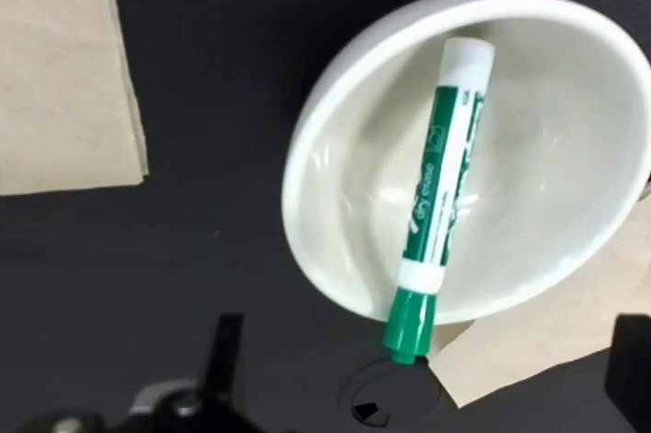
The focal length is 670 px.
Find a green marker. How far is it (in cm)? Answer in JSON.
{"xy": [466, 60], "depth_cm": 22.7}
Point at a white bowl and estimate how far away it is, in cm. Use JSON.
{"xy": [569, 133], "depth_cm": 25.2}
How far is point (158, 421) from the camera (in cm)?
11.1
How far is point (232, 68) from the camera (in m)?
0.251
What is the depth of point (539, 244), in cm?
26.2
